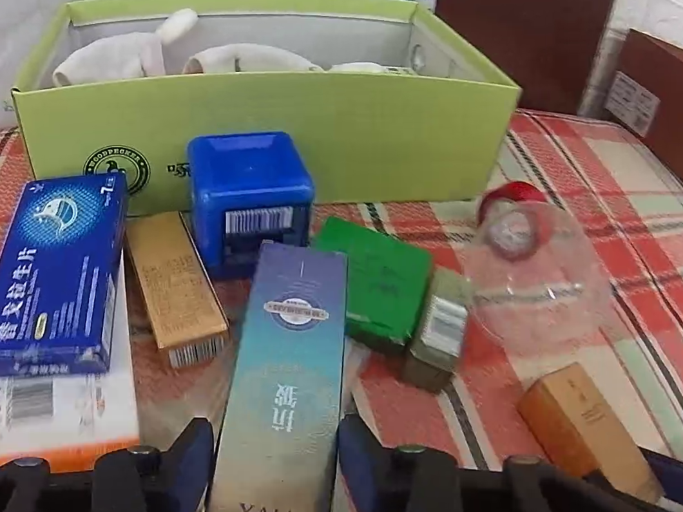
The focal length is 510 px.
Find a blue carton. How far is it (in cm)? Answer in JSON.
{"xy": [47, 319], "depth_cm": 19.2}
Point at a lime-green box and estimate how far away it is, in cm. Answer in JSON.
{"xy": [422, 135], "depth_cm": 27.8}
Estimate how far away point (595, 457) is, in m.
0.178
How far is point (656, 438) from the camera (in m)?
0.216
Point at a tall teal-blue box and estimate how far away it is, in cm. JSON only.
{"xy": [277, 447], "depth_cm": 13.4}
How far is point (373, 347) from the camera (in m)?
0.233
